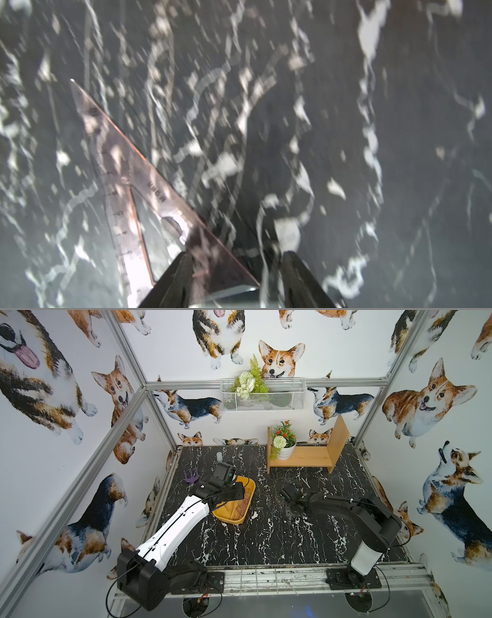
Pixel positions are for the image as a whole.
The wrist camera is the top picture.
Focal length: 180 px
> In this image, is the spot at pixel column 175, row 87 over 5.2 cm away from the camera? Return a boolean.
True
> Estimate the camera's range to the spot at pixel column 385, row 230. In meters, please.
0.108
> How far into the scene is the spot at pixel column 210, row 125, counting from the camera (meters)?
0.096
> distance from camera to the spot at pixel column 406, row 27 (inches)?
4.0
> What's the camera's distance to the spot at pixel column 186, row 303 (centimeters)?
8.2
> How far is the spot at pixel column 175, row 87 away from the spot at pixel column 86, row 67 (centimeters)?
4.5
